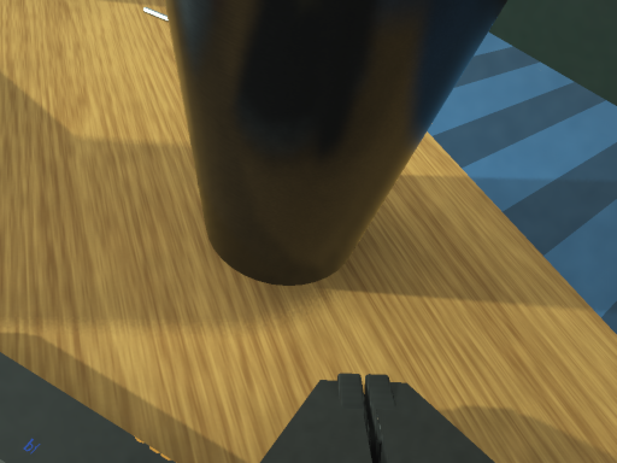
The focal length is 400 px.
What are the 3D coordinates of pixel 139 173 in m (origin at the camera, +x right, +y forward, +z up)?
(-0.059, 0.141, 0.020)

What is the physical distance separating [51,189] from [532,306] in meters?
0.16

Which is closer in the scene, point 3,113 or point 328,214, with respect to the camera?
point 328,214

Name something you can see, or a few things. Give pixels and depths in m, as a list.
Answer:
- cup (311, 116): 0.070 m

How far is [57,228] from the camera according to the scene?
0.396ft

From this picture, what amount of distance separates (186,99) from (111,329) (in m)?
0.06

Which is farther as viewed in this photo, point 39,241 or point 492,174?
point 492,174

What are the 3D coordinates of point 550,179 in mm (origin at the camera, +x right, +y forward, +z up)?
(111, 185, 24)

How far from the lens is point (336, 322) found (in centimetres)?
11.7

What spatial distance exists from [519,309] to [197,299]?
102 millimetres

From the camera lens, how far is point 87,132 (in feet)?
0.49

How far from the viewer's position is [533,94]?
0.24 m

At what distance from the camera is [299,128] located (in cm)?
7.2

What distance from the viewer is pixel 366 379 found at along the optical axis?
84 mm

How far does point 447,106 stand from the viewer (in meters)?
0.21

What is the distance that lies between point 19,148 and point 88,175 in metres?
0.03

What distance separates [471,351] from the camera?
118 millimetres

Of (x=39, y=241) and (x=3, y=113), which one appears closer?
(x=39, y=241)
